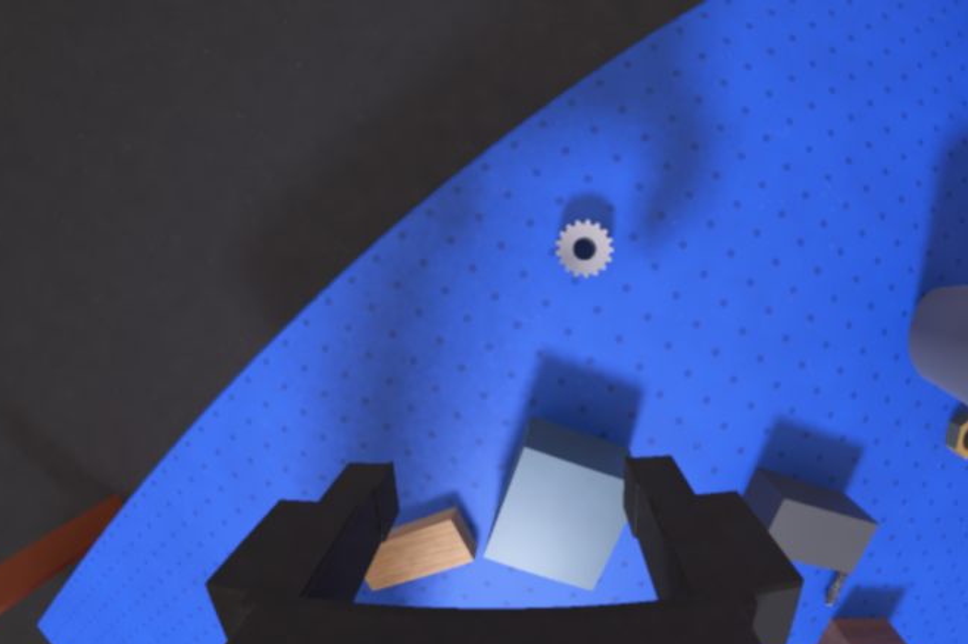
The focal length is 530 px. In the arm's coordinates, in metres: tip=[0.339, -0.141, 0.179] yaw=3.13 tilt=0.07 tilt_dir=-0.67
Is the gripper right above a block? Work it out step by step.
Block: at (561, 505)
Where the gripper would land: (530, 396)
Gap right in the picture ~ 0.015 m
Gap up in the picture ~ -0.039 m
Picture right, in the arm's axes = (cos(yaw), sin(yaw)) = (cos(3.13), sin(3.13)) = (-1.000, 0.012)
Picture up, in the arm's axes = (-sin(yaw), cos(yaw)) = (-0.012, -1.000)
Move = gap right * picture right + gap up * picture up = 0.015 * (-1.000, 0.012) + (-0.039) * (-0.012, -1.000) = (-0.015, 0.039) m
Target = tip + move = (0.339, -0.141) + (-0.015, 0.039) = (0.324, -0.102) m
Length of the move = sqrt((-0.015)**2 + 0.039**2) = 0.042 m
Lined up (within 0.02 m)? 0.042 >= 0.02, so no
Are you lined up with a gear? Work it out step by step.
Gear: at (599, 249)
Where the gripper would land: (530, 396)
Gap right in the picture ~ 0.035 m
Gap up in the picture ~ 0.073 m
Picture right, in the arm's axes = (cos(yaw), sin(yaw)) = (cos(3.13), sin(3.13)) = (-1.000, 0.012)
Picture up, in the arm's axes = (-sin(yaw), cos(yaw)) = (-0.012, -1.000)
Move = gap right * picture right + gap up * picture up = 0.035 * (-1.000, 0.012) + 0.073 * (-0.012, -1.000) = (-0.036, -0.073) m
Target = tip + move = (0.339, -0.141) + (-0.036, -0.073) = (0.303, -0.214) m
Length of the move = sqrt((-0.036)**2 + (-0.073)**2) = 0.081 m
Lined up (within 0.02 m)? 0.081 >= 0.02, so no
